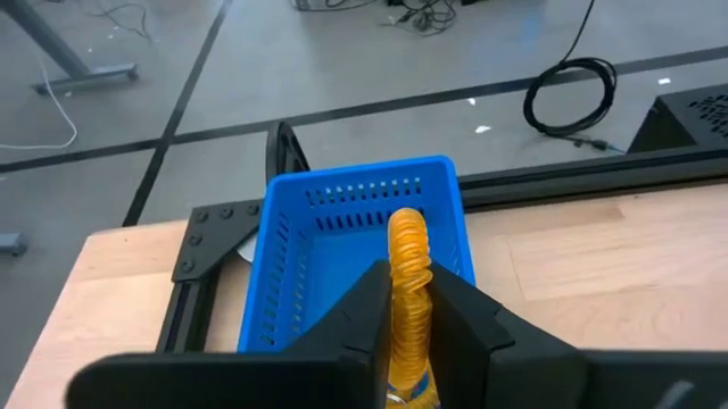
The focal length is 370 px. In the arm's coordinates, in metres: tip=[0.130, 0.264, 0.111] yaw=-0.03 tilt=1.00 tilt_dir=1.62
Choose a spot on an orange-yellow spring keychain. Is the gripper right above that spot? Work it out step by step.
Orange-yellow spring keychain: pixel (411, 261)
Where the gripper would land: (401, 272)
Gap right in the picture: about 0.003 m
Gap up in the picture: about -0.003 m
Picture right, in the arm's axes = (cos(yaw), sin(yaw)) = (cos(-0.03), sin(-0.03)) = (1.000, -0.030)
Picture up, in the arm's axes = (-sin(yaw), cos(yaw)) = (0.030, 1.000)
Move = gap right * picture right + gap up * picture up = 0.003 * (1.000, -0.030) + (-0.003) * (0.030, 1.000) = (0.003, -0.003) m
New position = tip + move = (0.130, 0.264) + (0.003, -0.003) = (0.133, 0.261) m
Distance to move = sqrt(0.003^2 + (-0.003)^2) = 0.004 m
Lined up (within 0.02 m)? 0.004 < 0.02, so yes
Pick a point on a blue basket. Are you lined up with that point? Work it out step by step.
Blue basket: pixel (330, 208)
Where the gripper would land: (401, 272)
Gap right in the picture: about -0.046 m
Gap up in the picture: about 0.094 m
Picture right, in the arm's axes = (cos(yaw), sin(yaw)) = (cos(-0.03), sin(-0.03)) = (1.000, -0.030)
Picture up, in the arm's axes = (-sin(yaw), cos(yaw)) = (0.030, 1.000)
Move = gap right * picture right + gap up * picture up = -0.046 * (1.000, -0.030) + 0.094 * (0.030, 1.000) = (-0.043, 0.095) m
New position = tip + move = (0.130, 0.264) + (-0.043, 0.095) = (0.087, 0.359) m
Distance to move = sqrt((-0.043)^2 + 0.095^2) = 0.104 m
Lined up (within 0.02 m)? 0.104 >= 0.02, so no
